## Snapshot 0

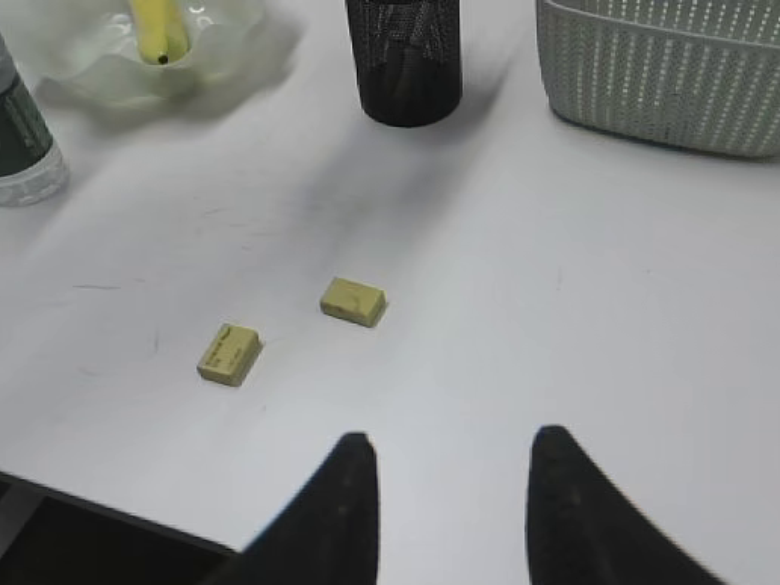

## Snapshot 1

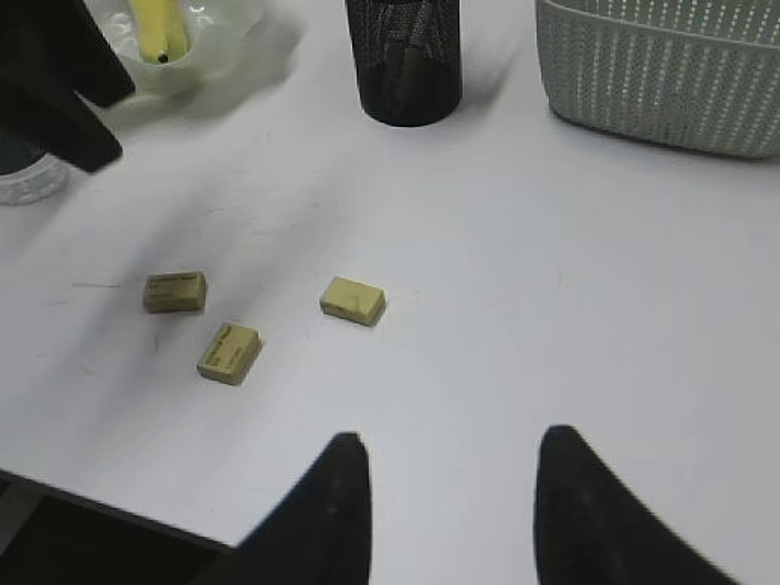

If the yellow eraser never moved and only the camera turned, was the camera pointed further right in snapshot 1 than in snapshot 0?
no
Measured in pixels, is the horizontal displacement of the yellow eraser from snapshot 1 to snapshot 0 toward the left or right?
left
